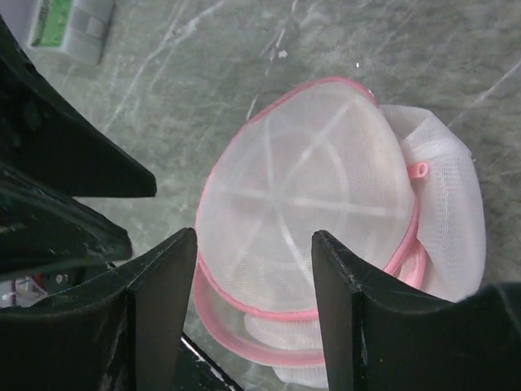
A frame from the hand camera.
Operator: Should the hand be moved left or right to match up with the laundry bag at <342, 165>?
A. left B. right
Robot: B
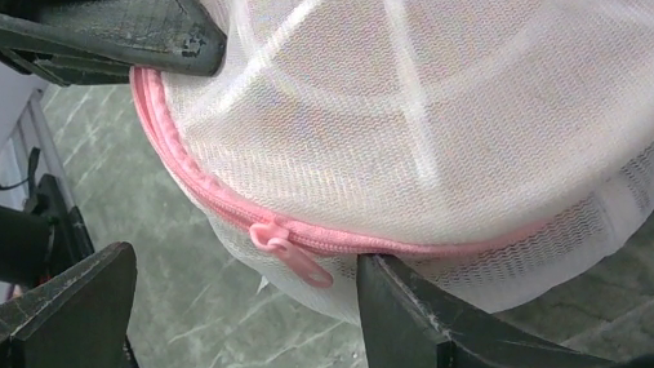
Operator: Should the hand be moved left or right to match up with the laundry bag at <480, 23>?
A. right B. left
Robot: A
